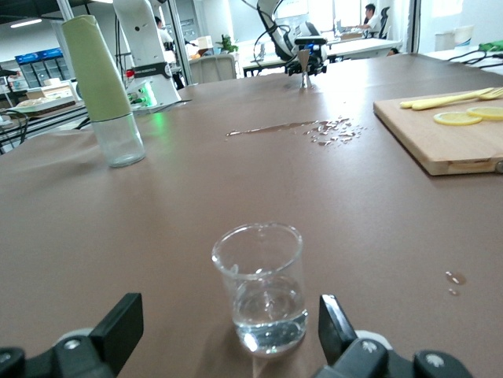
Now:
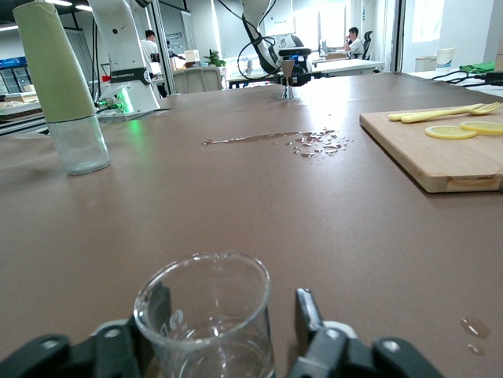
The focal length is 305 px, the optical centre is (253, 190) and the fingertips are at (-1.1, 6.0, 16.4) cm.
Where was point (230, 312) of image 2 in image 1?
[273, 264]
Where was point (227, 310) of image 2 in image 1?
[270, 264]
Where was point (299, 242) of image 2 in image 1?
[318, 219]
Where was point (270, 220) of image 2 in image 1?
[294, 202]
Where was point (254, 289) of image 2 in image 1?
[289, 248]
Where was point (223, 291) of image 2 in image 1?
[266, 250]
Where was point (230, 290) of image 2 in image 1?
[271, 249]
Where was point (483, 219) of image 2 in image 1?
[477, 197]
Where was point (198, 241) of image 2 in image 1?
[233, 222]
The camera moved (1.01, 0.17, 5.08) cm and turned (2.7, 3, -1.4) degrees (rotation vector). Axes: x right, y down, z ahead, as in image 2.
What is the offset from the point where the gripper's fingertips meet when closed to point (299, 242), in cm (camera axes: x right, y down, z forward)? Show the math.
In image 1: (318, 219)
Lens distortion: small
Corrected for the turn = (318, 219) rotated by (-2.7, -3, 1.4) degrees = (301, 235)
Shift in y = 235 - 242 = -7 px, too small to triangulate
Estimated depth: about 23.7 cm
Right of the camera = (x - centre x) * depth / focal length = (299 - 253) * 23.7 / 305 = 3.6 cm
Down from the camera = (y - centre y) * depth / focal length = (242 - 190) * 23.7 / 305 = 4.0 cm
From the fingertips = (right, down, depth) - fingertips = (3.6, 4.0, 23.7) - (-1.1, 6.0, 16.4) = (4.7, -2.0, 7.3) cm
Is that point where the fingertips would close? no
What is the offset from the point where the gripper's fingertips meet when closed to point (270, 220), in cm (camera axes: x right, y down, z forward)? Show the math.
In image 1: (294, 202)
Lens distortion: small
Corrected for the turn = (294, 202) rotated by (-2.7, -3, 1.4) degrees = (277, 217)
Shift in x = 277 - 270 = 7 px, too small to triangulate
Estimated depth: about 27.4 cm
Right of the camera = (x - centre x) * depth / focal length = (270 - 253) * 27.4 / 305 = 1.5 cm
Down from the camera = (y - centre y) * depth / focal length = (220 - 190) * 27.4 / 305 = 2.7 cm
From the fingertips = (right, down, depth) - fingertips = (1.5, 2.7, 27.4) - (-1.1, 6.0, 16.4) = (2.6, -3.3, 11.0) cm
Is that point where the fingertips would close? no
